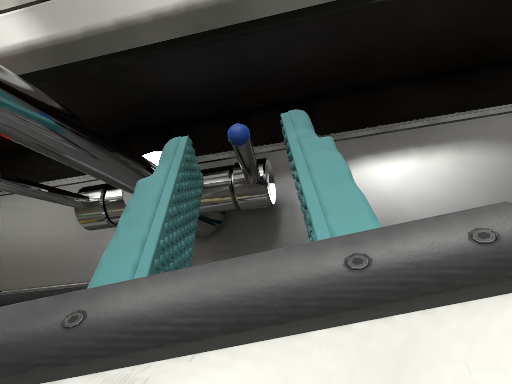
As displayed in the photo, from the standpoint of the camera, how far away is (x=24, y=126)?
148 mm

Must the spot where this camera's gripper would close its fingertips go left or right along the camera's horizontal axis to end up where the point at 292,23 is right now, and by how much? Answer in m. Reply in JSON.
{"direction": "right", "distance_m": 0.028}

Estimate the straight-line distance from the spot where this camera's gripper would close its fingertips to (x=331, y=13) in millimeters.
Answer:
109

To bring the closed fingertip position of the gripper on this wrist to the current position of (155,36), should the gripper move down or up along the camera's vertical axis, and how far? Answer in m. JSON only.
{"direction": "up", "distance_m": 0.064}

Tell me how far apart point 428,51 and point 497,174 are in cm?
9.5

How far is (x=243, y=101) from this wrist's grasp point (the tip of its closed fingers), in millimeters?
150

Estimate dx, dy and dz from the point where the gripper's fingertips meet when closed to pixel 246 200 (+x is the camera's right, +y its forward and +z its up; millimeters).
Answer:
(1, 75, -25)

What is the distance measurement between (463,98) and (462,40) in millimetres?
46

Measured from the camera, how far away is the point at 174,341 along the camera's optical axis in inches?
2.47

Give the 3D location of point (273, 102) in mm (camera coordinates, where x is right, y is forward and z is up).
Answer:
(14, 331, 72)

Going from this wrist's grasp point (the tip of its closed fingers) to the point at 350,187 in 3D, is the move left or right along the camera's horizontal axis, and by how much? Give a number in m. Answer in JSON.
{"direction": "right", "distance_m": 0.032}

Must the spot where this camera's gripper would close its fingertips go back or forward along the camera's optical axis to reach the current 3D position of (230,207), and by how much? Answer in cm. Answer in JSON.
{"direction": "forward", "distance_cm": 8.2}

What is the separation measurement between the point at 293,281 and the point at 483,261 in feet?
0.096

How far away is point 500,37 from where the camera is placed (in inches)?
10.60

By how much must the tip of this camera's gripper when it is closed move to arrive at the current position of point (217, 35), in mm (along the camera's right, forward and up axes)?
(-17, 65, 76)

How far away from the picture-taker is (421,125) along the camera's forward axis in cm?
29.7

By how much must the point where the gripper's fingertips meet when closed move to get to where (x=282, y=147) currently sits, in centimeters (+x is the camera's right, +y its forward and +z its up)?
(2.7, 13.5, 1.5)

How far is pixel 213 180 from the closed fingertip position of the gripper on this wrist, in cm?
8.2

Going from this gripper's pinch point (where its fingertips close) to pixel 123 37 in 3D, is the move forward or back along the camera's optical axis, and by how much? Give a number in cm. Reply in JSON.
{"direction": "forward", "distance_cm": 3.3}

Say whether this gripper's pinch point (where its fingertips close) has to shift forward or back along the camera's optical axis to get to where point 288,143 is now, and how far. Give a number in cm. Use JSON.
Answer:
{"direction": "back", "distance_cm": 3.5}
